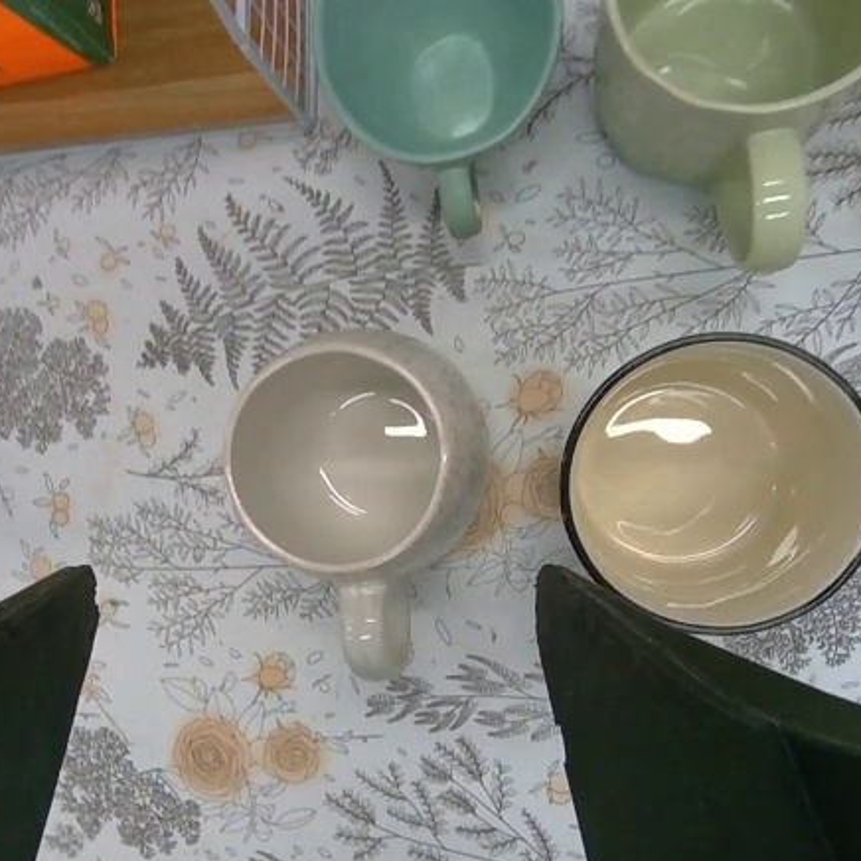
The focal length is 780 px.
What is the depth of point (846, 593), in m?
0.294
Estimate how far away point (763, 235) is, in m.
0.229
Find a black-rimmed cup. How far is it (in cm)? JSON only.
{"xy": [725, 465], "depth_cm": 30.0}
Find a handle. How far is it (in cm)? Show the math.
Location: (761, 188)
Opposite edges: (760, 133), (760, 271)
Apparent size = 271 - 133 = 138 px
Physical size ≈ 4.0 cm
Depth = focal length * physical size / apparent size = 780 * 4.0 / 138 = 22.6 cm
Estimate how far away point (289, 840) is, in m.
0.365
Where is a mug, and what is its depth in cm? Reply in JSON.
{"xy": [356, 445], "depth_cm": 34.3}
